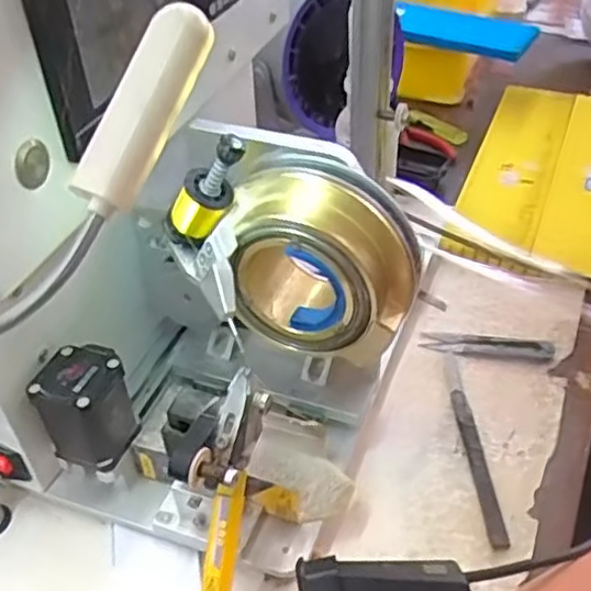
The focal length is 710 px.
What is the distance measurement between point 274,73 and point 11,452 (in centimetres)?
43.1

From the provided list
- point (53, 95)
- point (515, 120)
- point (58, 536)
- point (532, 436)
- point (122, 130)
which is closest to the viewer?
point (122, 130)

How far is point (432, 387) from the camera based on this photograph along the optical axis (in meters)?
0.533

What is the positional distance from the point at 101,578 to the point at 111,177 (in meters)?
0.267

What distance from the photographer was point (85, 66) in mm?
333

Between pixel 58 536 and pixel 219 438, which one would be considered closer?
pixel 219 438

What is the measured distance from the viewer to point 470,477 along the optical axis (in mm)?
469

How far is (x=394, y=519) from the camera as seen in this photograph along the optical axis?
0.448m

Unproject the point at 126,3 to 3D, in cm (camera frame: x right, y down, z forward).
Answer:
(-8.0, -13.8, 35.3)

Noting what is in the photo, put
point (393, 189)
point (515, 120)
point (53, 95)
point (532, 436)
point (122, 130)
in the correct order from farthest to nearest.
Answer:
point (515, 120) > point (393, 189) > point (532, 436) > point (53, 95) > point (122, 130)

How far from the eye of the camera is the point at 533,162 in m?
0.742

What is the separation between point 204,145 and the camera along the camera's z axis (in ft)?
1.361

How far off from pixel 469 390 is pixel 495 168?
0.301 meters

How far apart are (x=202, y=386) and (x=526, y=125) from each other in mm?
504

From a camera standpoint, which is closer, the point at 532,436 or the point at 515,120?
the point at 532,436

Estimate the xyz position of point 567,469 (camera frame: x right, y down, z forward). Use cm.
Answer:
(18.9, 12.1, 47.5)

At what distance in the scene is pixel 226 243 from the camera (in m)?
0.380

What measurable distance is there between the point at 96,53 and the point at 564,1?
2.878ft

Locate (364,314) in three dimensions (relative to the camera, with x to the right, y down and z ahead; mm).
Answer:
(38, 11, 385)

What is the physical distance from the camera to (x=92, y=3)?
1.084 feet

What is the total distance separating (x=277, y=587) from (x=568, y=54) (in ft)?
2.727

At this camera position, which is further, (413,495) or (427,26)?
(427,26)

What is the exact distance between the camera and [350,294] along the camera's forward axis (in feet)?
1.250
